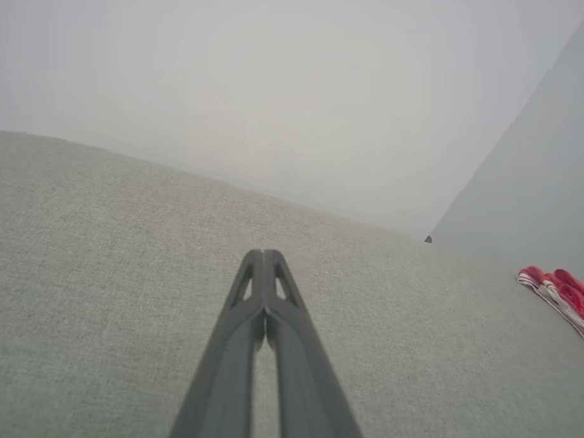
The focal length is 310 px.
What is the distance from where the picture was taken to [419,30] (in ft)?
1.871

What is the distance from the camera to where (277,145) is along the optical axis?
2.122ft

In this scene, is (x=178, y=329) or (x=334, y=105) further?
(x=334, y=105)

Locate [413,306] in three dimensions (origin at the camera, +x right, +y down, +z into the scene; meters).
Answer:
(0.123, 0.089, 0.321)

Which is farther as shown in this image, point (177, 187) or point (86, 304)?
point (177, 187)

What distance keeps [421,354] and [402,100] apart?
0.514 metres

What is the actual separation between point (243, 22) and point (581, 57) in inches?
25.38

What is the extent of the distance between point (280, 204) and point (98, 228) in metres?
0.227

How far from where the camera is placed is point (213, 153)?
64.0 cm

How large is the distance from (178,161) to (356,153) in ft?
1.234

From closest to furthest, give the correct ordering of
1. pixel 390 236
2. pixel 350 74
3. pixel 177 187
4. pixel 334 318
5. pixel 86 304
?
pixel 86 304 → pixel 334 318 → pixel 177 187 → pixel 390 236 → pixel 350 74

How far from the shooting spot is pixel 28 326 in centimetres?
16.8

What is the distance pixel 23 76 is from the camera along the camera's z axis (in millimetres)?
527

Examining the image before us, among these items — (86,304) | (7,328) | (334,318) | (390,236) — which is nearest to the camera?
(7,328)

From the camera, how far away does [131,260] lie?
237 millimetres

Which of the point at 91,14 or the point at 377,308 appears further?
the point at 91,14

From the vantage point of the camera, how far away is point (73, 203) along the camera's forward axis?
27.3cm

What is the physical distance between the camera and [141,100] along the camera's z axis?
573mm

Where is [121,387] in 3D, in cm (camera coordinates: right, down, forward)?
(-9.5, 9.4, 16.2)

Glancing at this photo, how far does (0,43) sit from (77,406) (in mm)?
668

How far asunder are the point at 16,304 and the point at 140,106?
498 millimetres

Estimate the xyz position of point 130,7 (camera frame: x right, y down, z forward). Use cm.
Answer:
(-26.5, -34.9, 49.5)

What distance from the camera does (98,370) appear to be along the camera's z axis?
0.538ft
